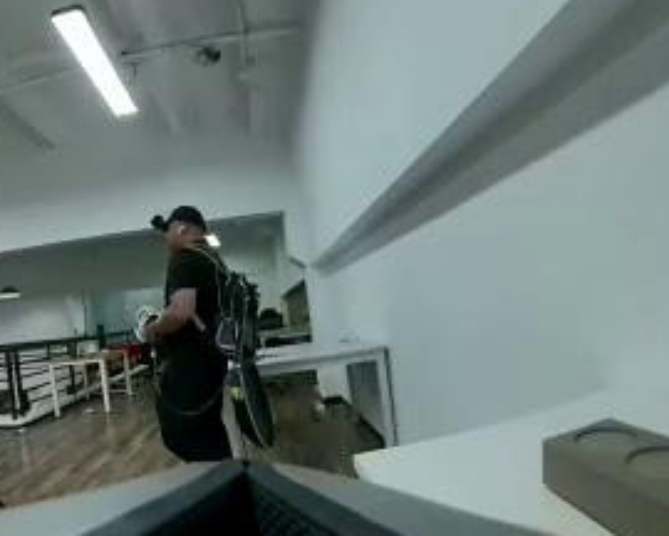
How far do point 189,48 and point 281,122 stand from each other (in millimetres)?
1658

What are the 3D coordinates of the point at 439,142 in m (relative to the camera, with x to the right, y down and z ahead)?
(0.358, -0.412, 1.232)

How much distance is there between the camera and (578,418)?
2.233 ft

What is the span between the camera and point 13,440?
9.163ft

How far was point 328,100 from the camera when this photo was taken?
242.9 centimetres

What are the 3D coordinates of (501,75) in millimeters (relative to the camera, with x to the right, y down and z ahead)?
(418, -457, 849)

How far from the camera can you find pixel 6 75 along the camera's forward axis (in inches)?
97.73

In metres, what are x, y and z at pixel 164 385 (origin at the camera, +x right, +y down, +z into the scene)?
(-0.839, 0.603, 1.699)

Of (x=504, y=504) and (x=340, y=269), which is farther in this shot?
(x=340, y=269)

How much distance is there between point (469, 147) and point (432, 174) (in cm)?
28.9

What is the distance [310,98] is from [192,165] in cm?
190.1

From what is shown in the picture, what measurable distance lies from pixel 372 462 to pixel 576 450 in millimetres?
335

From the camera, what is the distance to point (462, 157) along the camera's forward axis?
1.328 meters

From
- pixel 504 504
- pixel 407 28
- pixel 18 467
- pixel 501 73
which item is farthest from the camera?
pixel 18 467

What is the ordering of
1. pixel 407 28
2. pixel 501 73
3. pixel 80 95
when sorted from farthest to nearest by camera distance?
pixel 80 95 → pixel 407 28 → pixel 501 73

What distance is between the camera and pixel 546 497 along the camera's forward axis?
1.412ft

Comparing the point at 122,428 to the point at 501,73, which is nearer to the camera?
the point at 501,73

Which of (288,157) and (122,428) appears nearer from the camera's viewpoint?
(122,428)

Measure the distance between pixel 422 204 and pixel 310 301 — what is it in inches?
98.01

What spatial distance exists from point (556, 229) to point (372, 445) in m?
2.202

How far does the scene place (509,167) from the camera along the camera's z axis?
3.684 ft

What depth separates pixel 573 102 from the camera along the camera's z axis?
2.740 ft

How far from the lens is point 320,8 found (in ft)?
7.188
